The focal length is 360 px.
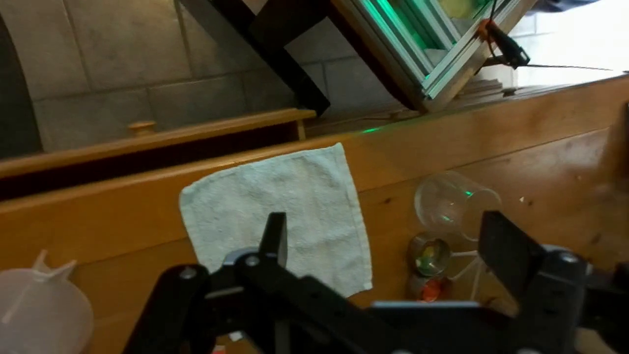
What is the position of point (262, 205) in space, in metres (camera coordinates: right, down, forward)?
(-0.072, 0.034, 0.473)

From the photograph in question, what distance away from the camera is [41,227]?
396 mm

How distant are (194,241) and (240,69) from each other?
978 millimetres

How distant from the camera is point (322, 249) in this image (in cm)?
51.1

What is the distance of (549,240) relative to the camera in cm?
66.7

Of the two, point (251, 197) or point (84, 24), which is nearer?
point (251, 197)

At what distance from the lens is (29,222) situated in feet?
1.29

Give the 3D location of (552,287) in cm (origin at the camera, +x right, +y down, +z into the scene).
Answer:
(6.1, 2.8, 9.4)

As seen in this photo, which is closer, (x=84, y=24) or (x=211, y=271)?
(x=211, y=271)

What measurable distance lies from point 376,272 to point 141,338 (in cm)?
50.0

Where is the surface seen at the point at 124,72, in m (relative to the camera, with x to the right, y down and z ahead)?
(-0.632, -0.354, 1.185)

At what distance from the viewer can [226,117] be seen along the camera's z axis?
1.29m

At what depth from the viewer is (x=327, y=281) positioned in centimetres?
52.2

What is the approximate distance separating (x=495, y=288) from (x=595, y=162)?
0.996 ft

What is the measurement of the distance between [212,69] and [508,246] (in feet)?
4.21

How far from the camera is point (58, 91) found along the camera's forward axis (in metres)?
1.13

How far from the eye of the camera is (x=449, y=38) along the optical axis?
61.1 cm

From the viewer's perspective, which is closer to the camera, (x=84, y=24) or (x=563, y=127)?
(x=563, y=127)

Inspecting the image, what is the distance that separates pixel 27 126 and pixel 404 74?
1.16m

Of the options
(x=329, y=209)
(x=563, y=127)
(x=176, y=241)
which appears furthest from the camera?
(x=563, y=127)

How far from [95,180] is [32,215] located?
143 mm

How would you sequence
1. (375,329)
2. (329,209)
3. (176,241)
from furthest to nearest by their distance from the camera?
(329,209), (176,241), (375,329)

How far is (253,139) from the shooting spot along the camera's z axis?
0.60 metres
